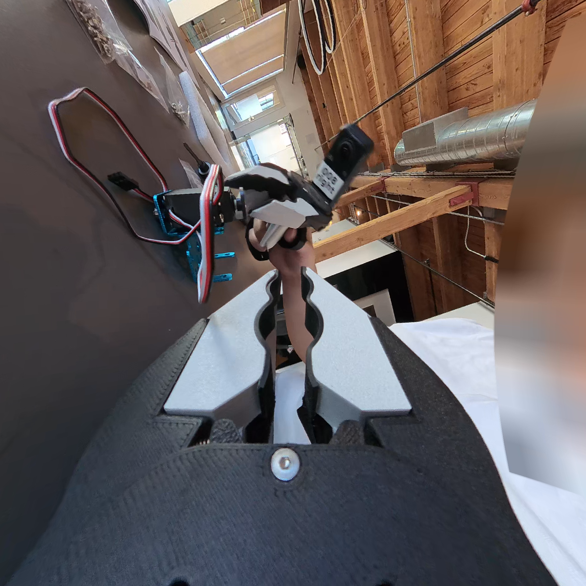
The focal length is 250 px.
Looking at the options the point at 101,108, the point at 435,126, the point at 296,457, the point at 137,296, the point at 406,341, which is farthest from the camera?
the point at 435,126

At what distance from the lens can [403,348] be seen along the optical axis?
8.2 cm

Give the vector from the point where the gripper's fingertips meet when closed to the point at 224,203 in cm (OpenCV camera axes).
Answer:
(-4.3, -4.2, 0.3)

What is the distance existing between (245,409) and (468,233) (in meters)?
4.219

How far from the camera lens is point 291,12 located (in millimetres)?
4983

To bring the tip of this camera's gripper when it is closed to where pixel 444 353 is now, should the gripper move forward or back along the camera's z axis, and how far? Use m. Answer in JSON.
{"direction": "forward", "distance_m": 0.126}

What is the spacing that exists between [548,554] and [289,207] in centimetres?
27.9

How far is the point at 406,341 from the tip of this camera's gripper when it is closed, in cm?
22.1

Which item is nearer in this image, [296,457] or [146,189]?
[296,457]

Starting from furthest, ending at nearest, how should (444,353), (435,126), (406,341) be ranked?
1. (435,126)
2. (406,341)
3. (444,353)

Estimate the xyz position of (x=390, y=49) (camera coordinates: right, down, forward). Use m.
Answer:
(1.485, -3.717, 3.755)

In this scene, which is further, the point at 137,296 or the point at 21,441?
the point at 137,296

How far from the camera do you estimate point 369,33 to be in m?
3.670

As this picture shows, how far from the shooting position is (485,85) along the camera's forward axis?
2528 mm

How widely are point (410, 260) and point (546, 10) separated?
3335 millimetres

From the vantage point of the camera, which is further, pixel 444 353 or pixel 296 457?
pixel 444 353

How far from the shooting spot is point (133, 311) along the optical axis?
0.114m

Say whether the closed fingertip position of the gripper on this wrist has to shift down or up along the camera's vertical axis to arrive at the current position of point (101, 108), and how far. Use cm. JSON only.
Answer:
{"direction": "up", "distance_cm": 9.6}

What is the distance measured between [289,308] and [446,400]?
0.318 metres

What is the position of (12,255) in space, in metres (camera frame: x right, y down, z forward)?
(-0.086, -0.012, 0.076)

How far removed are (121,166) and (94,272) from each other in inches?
3.20

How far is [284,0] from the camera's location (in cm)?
457.0

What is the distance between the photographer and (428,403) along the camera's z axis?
6.5 cm

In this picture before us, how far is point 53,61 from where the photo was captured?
12.2 cm

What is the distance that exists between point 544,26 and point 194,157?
3214mm

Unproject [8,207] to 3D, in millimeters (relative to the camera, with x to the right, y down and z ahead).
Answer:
(-92, -27, 79)

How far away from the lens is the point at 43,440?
67mm
